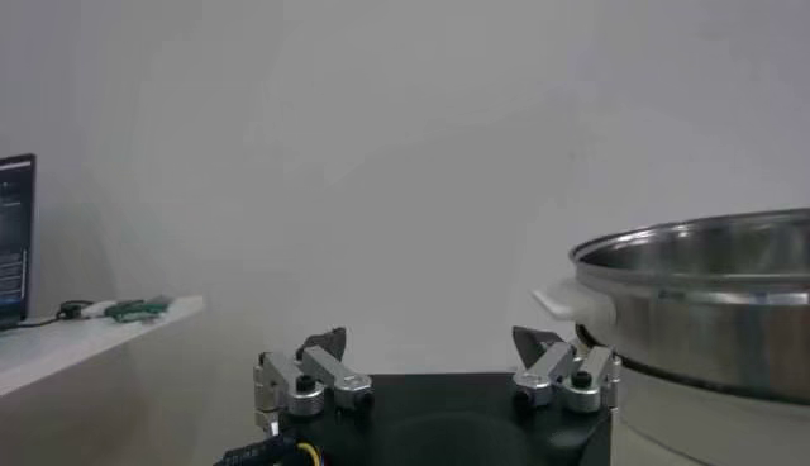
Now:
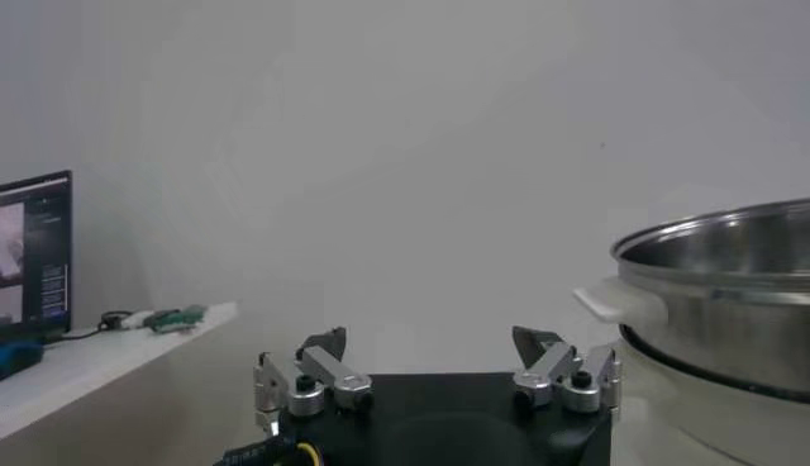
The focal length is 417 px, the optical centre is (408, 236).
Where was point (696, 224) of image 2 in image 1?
[649, 234]
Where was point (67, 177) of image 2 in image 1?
[31, 162]
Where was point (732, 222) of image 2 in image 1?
[682, 233]
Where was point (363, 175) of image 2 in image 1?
[338, 173]
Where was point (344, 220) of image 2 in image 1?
[318, 217]
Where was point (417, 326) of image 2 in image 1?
[385, 324]
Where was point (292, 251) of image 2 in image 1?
[264, 245]
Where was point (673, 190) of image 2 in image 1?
[635, 201]
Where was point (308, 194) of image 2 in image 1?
[282, 189]
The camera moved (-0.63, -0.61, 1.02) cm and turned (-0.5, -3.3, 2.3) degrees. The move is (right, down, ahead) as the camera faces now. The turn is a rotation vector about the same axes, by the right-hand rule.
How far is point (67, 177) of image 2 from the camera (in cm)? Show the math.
In image 1: (31, 162)
Lens distortion: small
Corrected for the turn = (31, 162) rotated by (0.5, 3.3, -2.3) degrees = (70, 176)
Disparity in x = 70 - 67 = 3 px, too small to triangulate
Depth ~ 63.8 cm
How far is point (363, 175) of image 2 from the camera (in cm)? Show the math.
In image 1: (338, 173)
Lens distortion: small
Corrected for the turn = (338, 173) rotated by (0.5, 3.3, -2.3) degrees = (360, 172)
Disparity in x = 360 - 363 = -3 px, too small to triangulate
Depth ~ 66.3 cm
